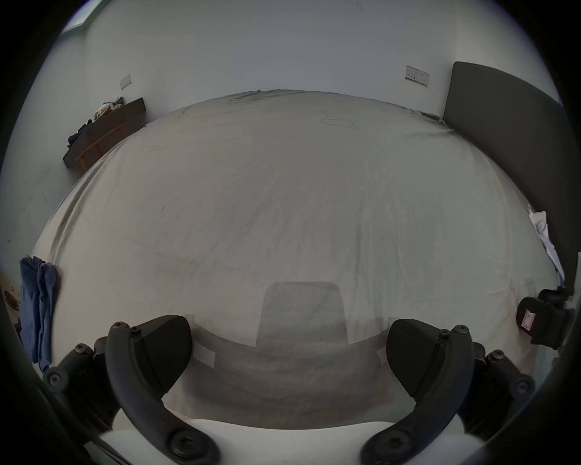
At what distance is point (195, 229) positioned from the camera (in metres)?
0.135

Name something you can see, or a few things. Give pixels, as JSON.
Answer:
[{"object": "crumpled blue cloth", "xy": [37, 308]}]

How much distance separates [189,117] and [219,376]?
2.523ft

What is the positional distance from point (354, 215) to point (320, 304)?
8.2cm

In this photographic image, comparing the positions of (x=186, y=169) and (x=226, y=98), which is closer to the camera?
(x=186, y=169)

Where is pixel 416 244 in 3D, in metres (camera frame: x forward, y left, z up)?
(0.118, -0.104, -0.009)

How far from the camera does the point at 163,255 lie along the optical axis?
0.119 m

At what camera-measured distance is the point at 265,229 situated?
132 millimetres

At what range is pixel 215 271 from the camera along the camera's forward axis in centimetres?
11.0

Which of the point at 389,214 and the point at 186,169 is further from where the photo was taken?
the point at 186,169

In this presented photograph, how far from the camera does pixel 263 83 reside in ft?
2.591

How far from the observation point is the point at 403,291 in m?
0.096

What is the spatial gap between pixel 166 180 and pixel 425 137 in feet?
1.859

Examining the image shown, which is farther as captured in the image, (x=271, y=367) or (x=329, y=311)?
(x=329, y=311)

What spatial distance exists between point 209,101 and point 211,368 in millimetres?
1230

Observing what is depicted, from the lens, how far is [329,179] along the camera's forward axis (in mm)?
172

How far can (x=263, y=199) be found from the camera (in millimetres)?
154

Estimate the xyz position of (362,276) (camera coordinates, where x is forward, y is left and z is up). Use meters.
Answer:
(0.105, -0.047, -0.029)
